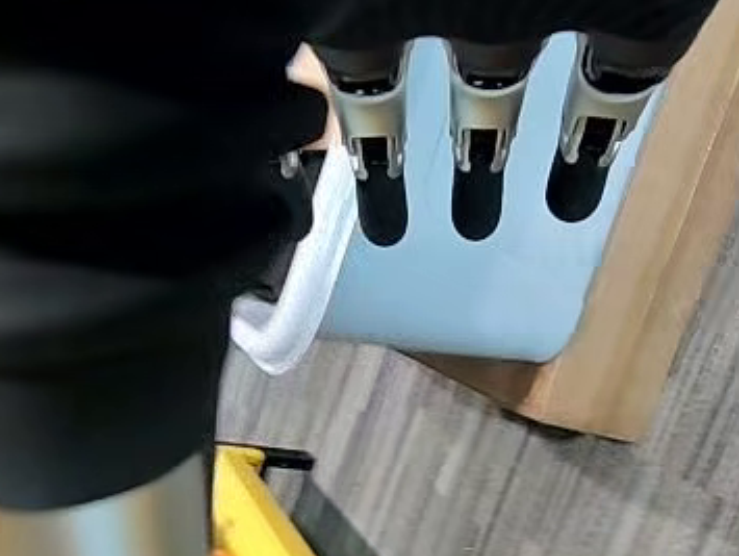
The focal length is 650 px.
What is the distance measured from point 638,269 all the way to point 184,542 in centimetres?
53.5

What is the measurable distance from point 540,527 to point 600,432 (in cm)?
18.2

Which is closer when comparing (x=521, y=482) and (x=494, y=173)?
(x=494, y=173)

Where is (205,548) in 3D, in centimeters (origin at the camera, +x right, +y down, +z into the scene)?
(-1.9, 3.1, 7.6)

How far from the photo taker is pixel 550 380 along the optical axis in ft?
1.735

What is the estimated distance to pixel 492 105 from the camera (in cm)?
14.0

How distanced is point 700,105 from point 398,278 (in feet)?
1.036

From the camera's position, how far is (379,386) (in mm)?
992

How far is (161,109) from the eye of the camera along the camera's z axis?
2.03 inches

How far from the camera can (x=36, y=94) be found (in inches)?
1.90

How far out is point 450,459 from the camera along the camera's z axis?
0.837 m

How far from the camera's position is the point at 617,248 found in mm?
522

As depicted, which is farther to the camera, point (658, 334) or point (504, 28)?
point (658, 334)

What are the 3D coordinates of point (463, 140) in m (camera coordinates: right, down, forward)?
(0.022, -0.032, 0.156)

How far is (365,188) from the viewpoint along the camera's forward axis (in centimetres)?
16.9

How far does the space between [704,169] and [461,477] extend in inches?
18.49

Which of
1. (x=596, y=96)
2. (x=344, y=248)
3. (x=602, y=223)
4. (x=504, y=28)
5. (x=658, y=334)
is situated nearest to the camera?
(x=504, y=28)

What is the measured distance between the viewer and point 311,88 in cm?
6.7

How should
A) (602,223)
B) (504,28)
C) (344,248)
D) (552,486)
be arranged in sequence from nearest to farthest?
1. (504,28)
2. (344,248)
3. (602,223)
4. (552,486)

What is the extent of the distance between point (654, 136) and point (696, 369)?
0.742ft

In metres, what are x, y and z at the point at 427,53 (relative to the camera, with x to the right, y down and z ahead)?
(0.033, -0.124, 0.375)

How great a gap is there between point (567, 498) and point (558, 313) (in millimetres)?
277
